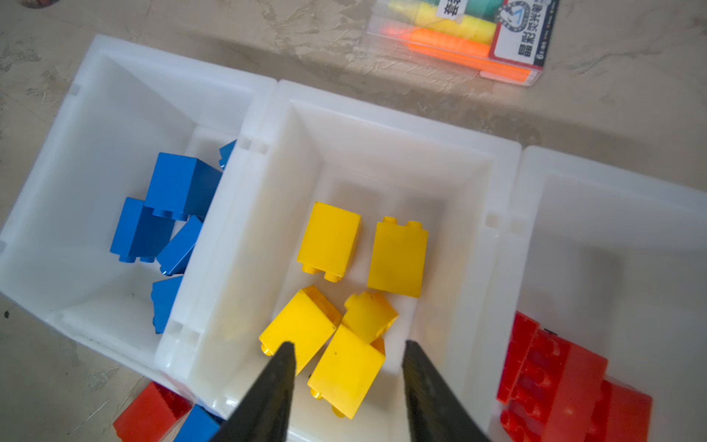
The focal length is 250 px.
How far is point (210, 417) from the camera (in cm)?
17.0
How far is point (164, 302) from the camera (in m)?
0.17
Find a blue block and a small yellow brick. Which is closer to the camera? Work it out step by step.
Blue block: at (143, 232), depth ≈ 18.3 cm
Small yellow brick: at (305, 324), depth ≈ 15.2 cm
Depths: 15.2 < 18.3
Closer to the camera: small yellow brick
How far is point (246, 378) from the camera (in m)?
0.16
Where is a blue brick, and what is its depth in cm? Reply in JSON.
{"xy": [173, 258], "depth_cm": 17.2}
